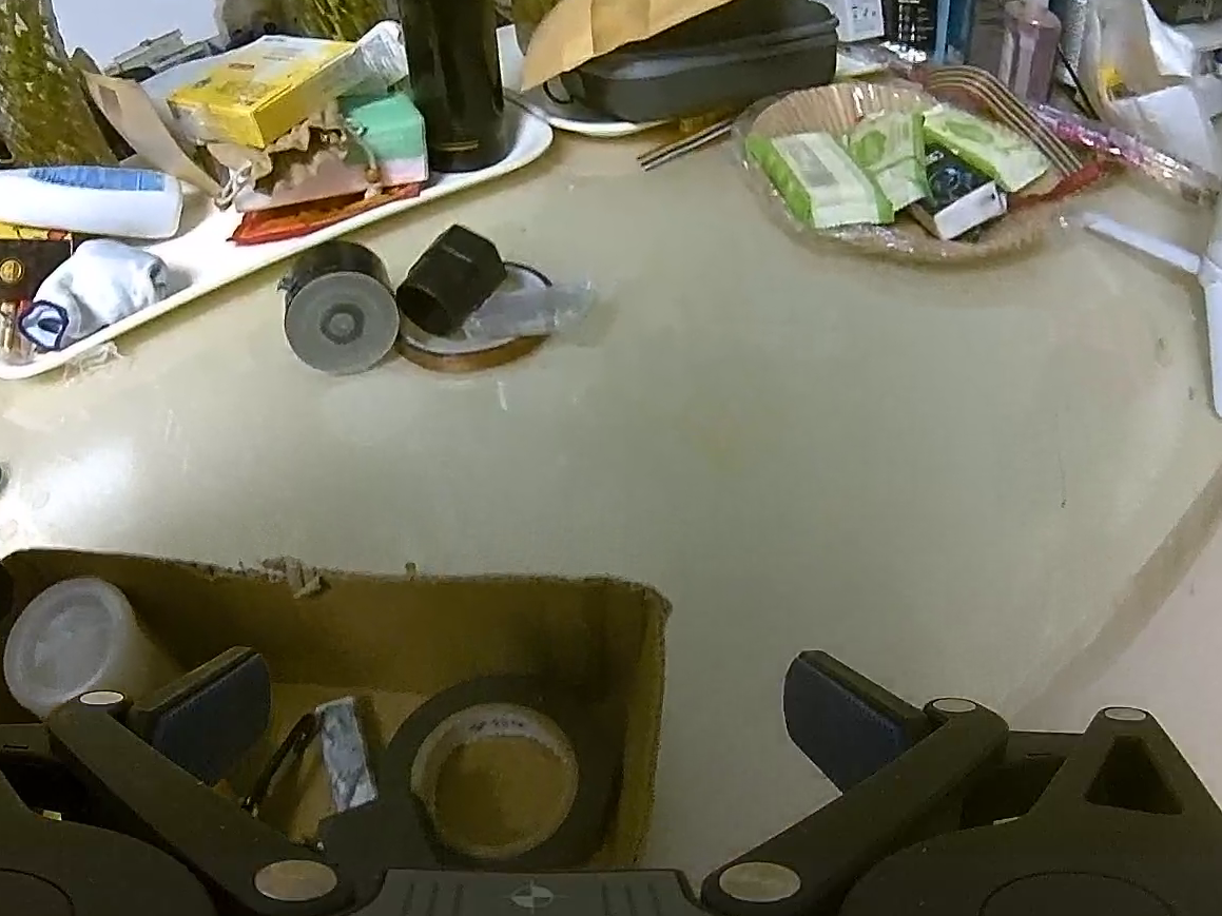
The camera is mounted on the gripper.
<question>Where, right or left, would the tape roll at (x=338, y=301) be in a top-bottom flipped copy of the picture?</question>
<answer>left</answer>
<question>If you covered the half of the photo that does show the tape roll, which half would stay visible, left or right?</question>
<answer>right</answer>
